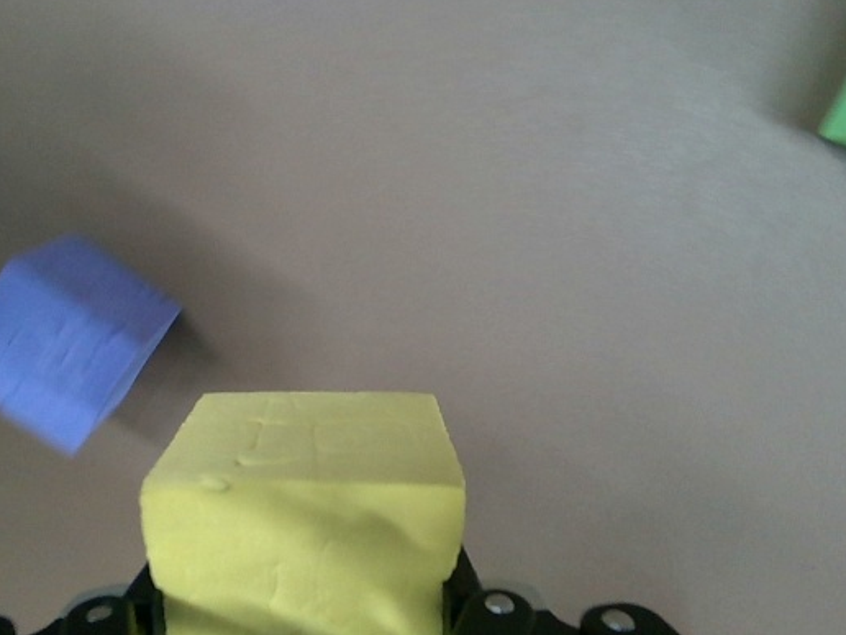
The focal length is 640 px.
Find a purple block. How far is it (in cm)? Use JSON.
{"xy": [66, 340], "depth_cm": 25.2}
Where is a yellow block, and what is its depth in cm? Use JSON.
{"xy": [305, 489], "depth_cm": 11.6}
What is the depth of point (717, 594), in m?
0.355
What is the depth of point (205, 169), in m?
0.287
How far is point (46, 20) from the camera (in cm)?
26.9
